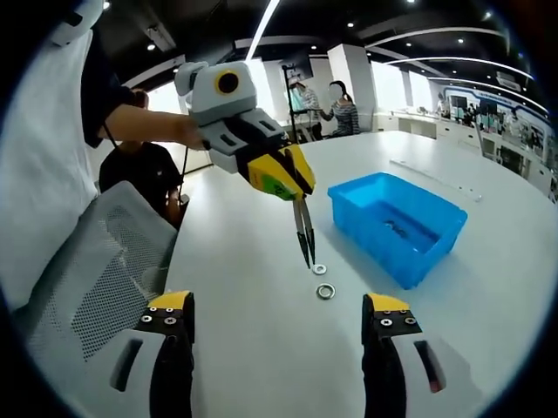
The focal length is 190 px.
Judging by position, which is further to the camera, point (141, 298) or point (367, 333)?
point (141, 298)

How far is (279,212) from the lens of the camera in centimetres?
32.4

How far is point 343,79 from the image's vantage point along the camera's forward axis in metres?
3.22

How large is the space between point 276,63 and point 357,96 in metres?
2.03

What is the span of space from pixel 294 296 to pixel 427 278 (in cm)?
14.9

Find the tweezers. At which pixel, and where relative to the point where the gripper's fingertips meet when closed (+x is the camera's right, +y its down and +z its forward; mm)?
(304, 231), offset (18, -45, 42)

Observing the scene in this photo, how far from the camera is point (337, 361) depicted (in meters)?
0.10

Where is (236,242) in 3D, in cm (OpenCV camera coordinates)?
(-6.5, 4.4, 26.9)

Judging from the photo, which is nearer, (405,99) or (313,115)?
(313,115)

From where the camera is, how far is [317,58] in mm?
3294

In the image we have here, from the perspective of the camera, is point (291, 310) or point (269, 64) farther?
point (269, 64)

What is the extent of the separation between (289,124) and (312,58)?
119.48 inches

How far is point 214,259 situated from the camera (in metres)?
0.24

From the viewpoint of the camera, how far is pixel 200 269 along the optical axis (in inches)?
8.97

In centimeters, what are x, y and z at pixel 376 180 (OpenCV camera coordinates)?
(15.5, -5.3, 26.7)

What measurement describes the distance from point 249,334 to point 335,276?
4.19 inches

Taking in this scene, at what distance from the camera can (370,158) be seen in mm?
504

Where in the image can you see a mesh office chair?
(95, 261)

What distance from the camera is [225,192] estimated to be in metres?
0.47
